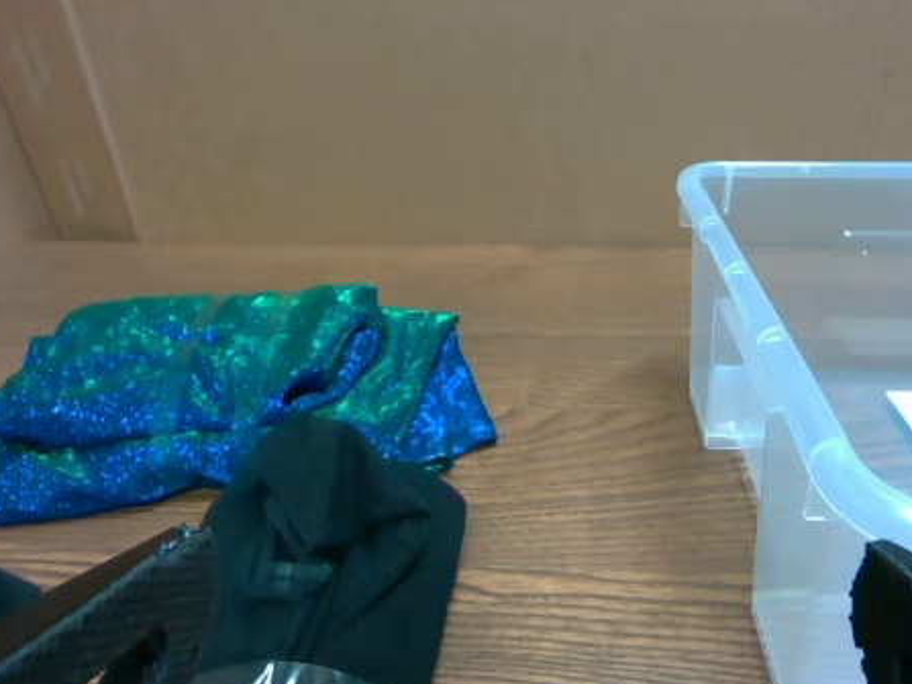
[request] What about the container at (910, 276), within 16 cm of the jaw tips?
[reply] no
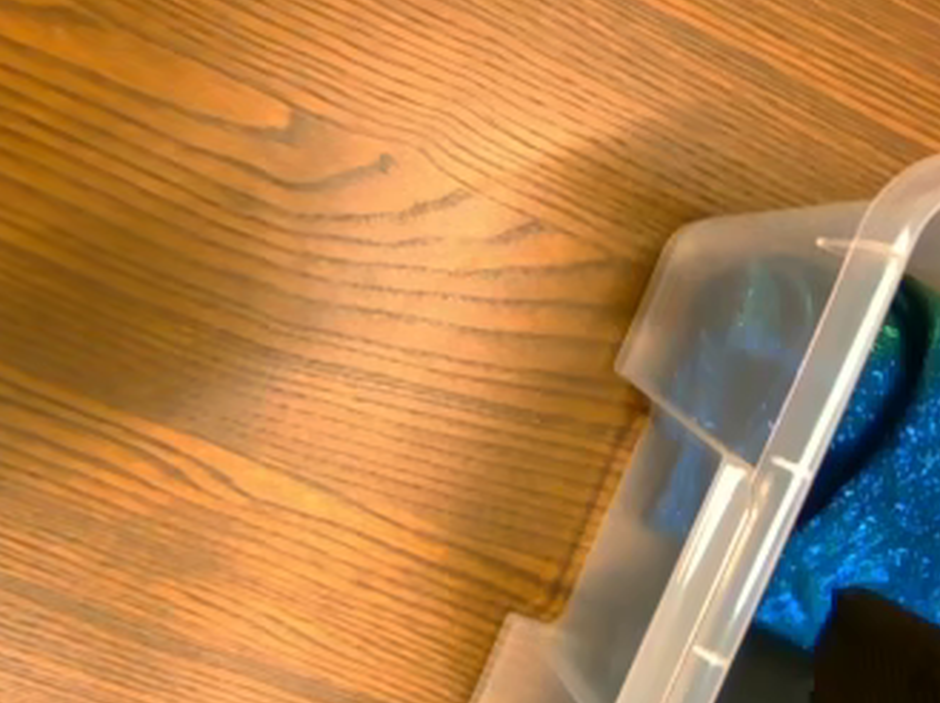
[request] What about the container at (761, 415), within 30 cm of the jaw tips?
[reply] yes
